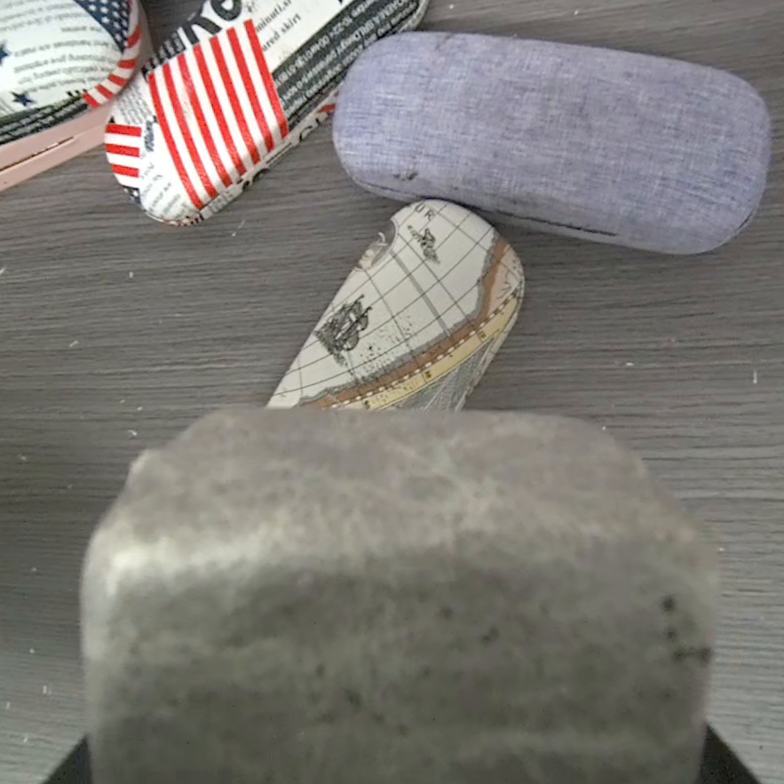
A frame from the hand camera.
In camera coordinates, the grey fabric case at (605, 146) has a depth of 8.0 inches.
